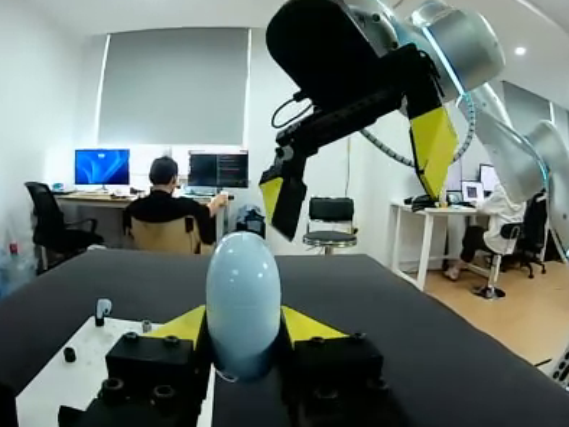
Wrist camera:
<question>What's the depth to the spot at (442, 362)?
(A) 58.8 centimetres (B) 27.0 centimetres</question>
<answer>(B) 27.0 centimetres</answer>
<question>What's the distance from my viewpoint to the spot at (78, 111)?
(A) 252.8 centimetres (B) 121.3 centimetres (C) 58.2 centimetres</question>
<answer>(A) 252.8 centimetres</answer>
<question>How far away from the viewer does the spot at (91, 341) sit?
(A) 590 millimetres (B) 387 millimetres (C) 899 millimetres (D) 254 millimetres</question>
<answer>(D) 254 millimetres</answer>
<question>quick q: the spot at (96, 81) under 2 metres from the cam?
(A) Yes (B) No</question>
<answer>(B) No</answer>
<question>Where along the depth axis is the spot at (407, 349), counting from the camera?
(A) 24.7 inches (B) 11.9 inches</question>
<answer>(B) 11.9 inches</answer>
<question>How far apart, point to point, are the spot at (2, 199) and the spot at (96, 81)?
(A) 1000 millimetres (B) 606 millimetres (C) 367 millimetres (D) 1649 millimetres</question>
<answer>(D) 1649 millimetres</answer>
